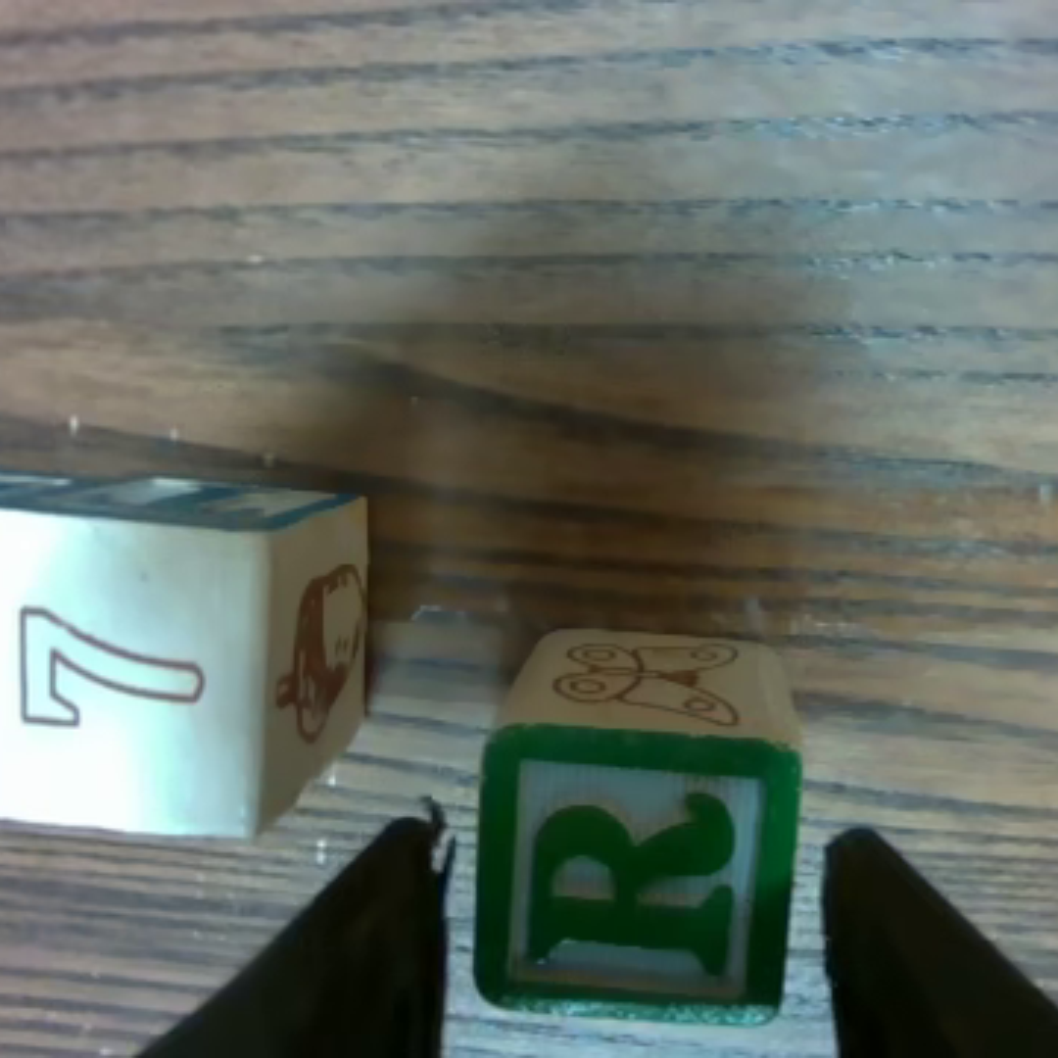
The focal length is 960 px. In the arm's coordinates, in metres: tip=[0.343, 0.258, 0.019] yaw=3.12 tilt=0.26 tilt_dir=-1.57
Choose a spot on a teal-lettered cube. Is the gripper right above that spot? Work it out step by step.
Teal-lettered cube: pixel (645, 765)
Where the gripper would land: (656, 875)
Offset right in the picture ≈ 0.000 m
Offset up in the picture ≈ 0.016 m
Picture right, in the arm's axes = (cos(yaw), sin(yaw)) = (cos(3.12), sin(3.12)) = (-1.000, 0.022)
Picture up, in the arm's axes = (-sin(yaw), cos(yaw)) = (-0.022, -1.000)
Move = offset right · picture right + offset up · picture up = 0.000 · (-1.000, 0.022) + 0.016 · (-0.022, -1.000) = (0.000, -0.016) m
Target = tip + move = (0.343, 0.258) + (0.000, -0.016) = (0.343, 0.242) m
Length of the move = √(0.000² + (-0.016)²) = 0.016 m
Lined up (within 0.02 m)? 0.016 < 0.02, so yes
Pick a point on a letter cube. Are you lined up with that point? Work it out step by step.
Letter cube: pixel (168, 592)
Where the gripper would land: (656, 875)
Offset right in the picture ≈ -0.045 m
Offset up in the picture ≈ 0.029 m
Picture right, in the arm's axes = (cos(yaw), sin(yaw)) = (cos(3.12), sin(3.12)) = (-1.000, 0.022)
Picture up, in the arm's axes = (-sin(yaw), cos(yaw)) = (-0.022, -1.000)
Move = offset right · picture right + offset up · picture up = -0.045 · (-1.000, 0.022) + 0.029 · (-0.022, -1.000) = (0.044, -0.030) m
Target = tip + move = (0.343, 0.258) + (0.044, -0.030) = (0.387, 0.228) m
Length of the move = √(0.044² + (-0.030)²) = 0.053 m
Lined up (within 0.02 m)? 0.053 ≥ 0.02, so no
